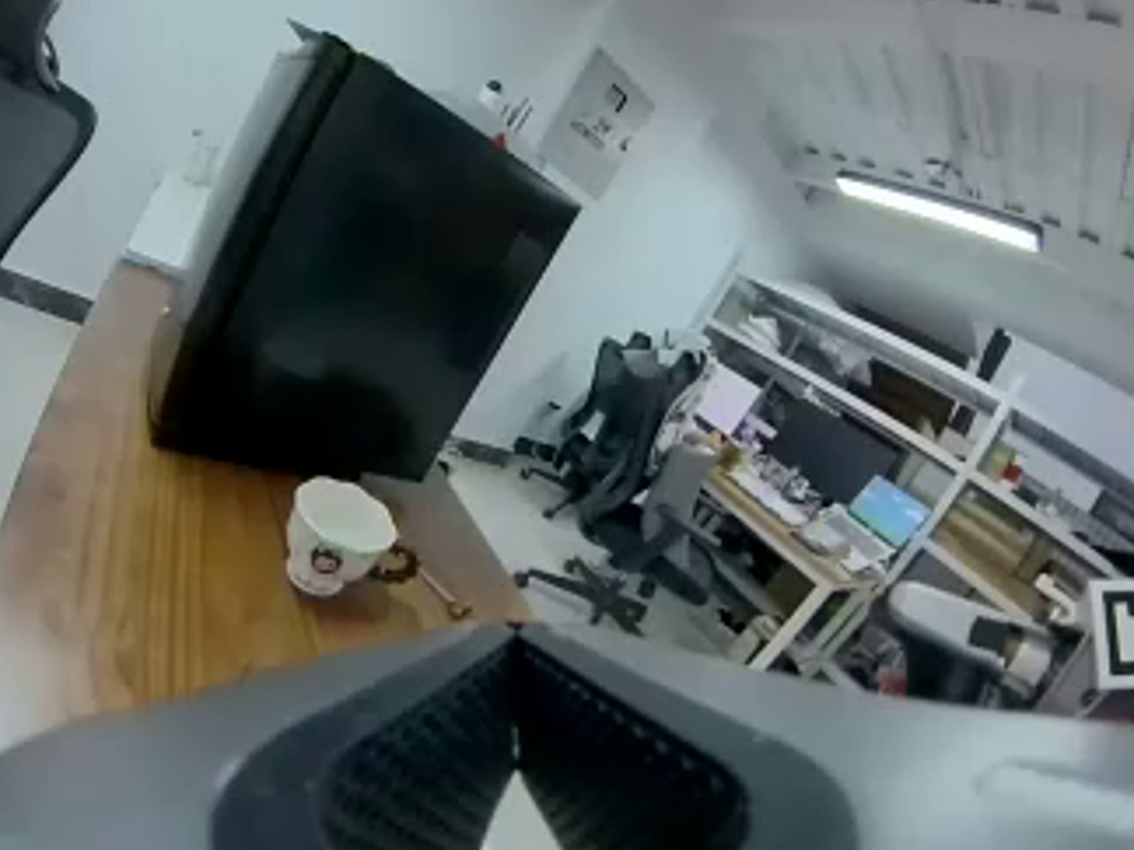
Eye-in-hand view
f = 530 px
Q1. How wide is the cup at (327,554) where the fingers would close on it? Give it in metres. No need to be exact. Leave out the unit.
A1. 0.11

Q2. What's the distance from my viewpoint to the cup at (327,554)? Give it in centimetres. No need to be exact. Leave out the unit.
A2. 46

